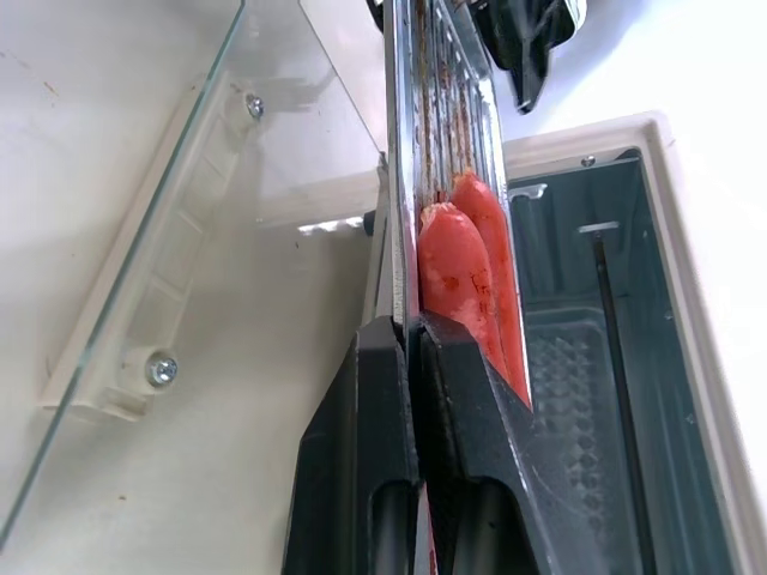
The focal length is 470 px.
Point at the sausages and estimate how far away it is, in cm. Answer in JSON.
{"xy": [460, 276], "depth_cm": 10.2}
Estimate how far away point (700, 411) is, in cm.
19.0
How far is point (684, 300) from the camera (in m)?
0.21
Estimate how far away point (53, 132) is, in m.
0.16
